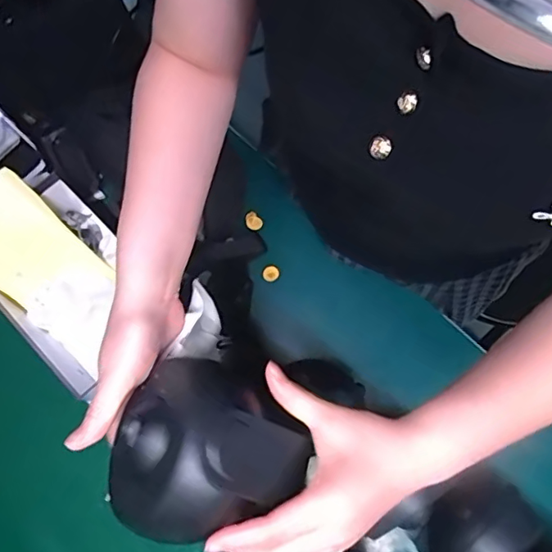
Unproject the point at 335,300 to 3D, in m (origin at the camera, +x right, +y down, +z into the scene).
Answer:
(0.075, 0.031, 0.680)

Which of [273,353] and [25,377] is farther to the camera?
[25,377]

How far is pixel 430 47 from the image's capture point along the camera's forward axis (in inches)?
9.75

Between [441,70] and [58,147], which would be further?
[58,147]

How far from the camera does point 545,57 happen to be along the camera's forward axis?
8.56 inches

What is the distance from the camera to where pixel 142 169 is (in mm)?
401

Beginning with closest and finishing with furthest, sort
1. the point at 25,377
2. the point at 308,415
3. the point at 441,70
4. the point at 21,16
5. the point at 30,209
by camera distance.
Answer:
the point at 441,70 → the point at 308,415 → the point at 30,209 → the point at 21,16 → the point at 25,377

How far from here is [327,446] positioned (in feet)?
1.10

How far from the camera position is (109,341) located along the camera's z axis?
1.207ft

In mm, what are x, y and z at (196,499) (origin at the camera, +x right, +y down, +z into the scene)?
(-46, 129, 308)

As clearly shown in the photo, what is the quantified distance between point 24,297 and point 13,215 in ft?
0.32

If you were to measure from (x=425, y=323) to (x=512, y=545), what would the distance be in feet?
0.79

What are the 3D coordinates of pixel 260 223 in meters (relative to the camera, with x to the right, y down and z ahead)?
(-0.020, -0.068, 0.696)

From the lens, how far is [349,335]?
0.67m

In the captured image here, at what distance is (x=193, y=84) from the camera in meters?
0.40

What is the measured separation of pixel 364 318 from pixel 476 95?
43.9cm

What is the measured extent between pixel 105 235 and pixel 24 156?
18.5 centimetres

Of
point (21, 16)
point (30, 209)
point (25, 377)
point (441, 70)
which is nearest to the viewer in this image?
point (441, 70)

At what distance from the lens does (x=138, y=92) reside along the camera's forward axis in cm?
41.9

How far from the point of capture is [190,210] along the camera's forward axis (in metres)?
0.41

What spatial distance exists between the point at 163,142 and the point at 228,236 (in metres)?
0.30

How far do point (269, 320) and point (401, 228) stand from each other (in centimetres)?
32.1

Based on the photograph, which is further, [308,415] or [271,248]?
[271,248]
